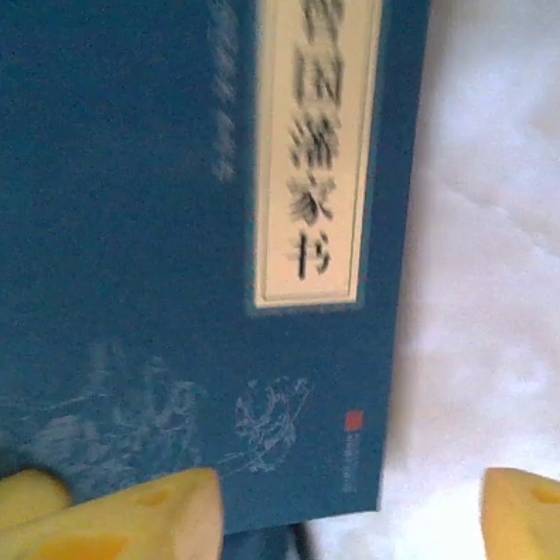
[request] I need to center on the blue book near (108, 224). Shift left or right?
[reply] Left
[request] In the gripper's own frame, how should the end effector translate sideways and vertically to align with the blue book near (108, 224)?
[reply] 5.8 cm left / 2.8 cm up
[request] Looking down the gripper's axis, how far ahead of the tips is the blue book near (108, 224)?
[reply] ~5.9 cm
